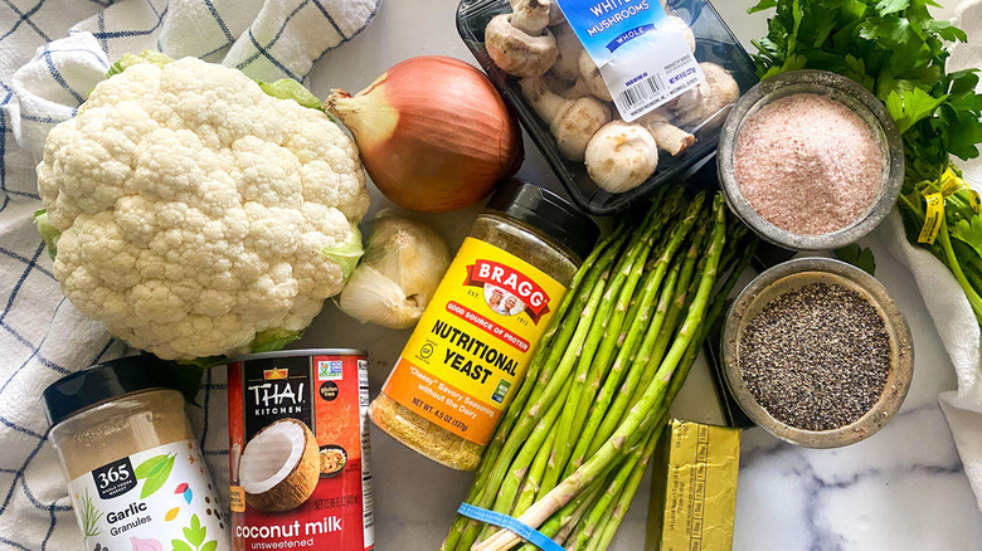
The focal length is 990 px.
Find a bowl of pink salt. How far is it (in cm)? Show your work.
Pixel: (811, 160)
Endpoints: (723, 128), (899, 193)
Size in pixels = sqrt((899 - 723)^2 + (193 - 128)^2) = 188 px
Physical size ≈ 9.6 cm
Distance = focal length * physical size / size in pixels = 990 * 9.6 / 188 = 50.6 cm
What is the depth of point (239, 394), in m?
0.525
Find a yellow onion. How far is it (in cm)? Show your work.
Pixel: (431, 133)
Endpoints: (327, 98), (519, 164)
Size in pixels = sqrt((519 - 327)^2 + (164 - 98)^2) = 203 px
Physical size ≈ 10.9 cm
Distance = focal length * physical size / size in pixels = 990 * 10.9 / 203 = 53.2 cm
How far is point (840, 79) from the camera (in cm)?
52.0
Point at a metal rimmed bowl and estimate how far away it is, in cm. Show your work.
Pixel: (797, 281)
Endpoints: (752, 283), (893, 417)
Size in pixels = sqrt((893 - 752)^2 + (417 - 283)^2) = 195 px
Physical size ≈ 10.1 cm
Distance = focal length * physical size / size in pixels = 990 * 10.1 / 195 = 51.3 cm
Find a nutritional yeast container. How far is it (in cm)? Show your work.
Pixel: (485, 326)
Endpoints: (414, 449), (555, 195)
Size in pixels = sqrt((555 - 414)^2 + (449 - 195)^2) = 291 px
Physical size ≈ 15.6 cm
Distance = focal length * physical size / size in pixels = 990 * 15.6 / 291 = 53.1 cm
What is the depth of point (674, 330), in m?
0.552
